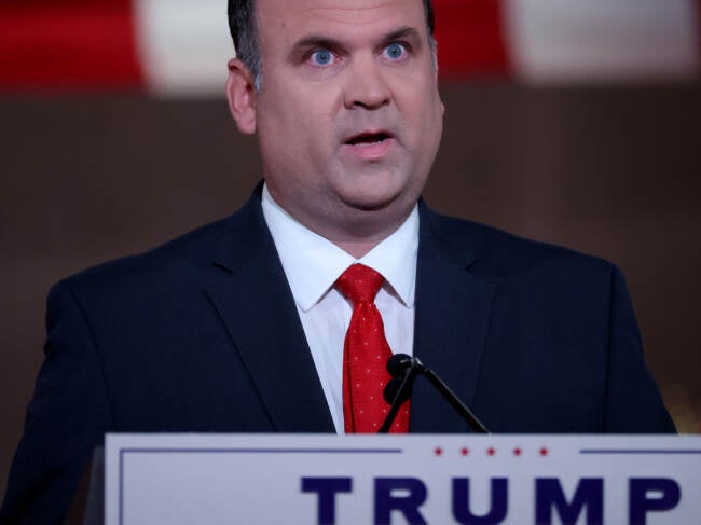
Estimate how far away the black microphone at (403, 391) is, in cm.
780.8
